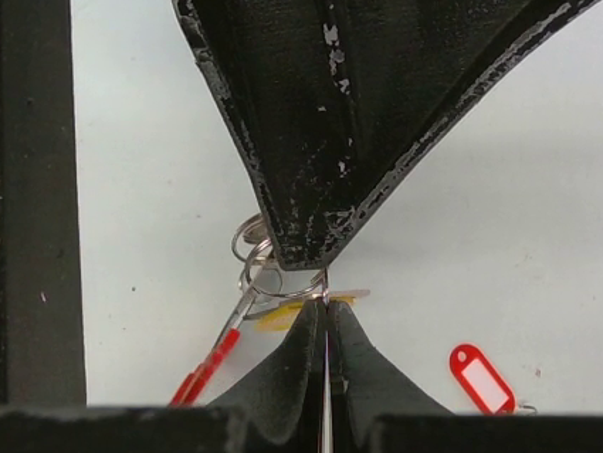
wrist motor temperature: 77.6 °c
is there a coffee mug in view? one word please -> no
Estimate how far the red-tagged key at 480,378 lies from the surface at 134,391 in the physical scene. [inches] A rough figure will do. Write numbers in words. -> seven inches
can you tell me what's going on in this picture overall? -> a dark gripper is reaching over a white surface, with its tip right by some metal rings. there are red tag-like items and something yellow near the rings, plus a separate red tag with a pale middle off to the right. a dark strip runs down the left side.
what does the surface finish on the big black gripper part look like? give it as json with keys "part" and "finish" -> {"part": "black gripper finger", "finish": "scuffed, with worn grey patches along the edges and middle"}
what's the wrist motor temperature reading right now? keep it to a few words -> 77.6 °c
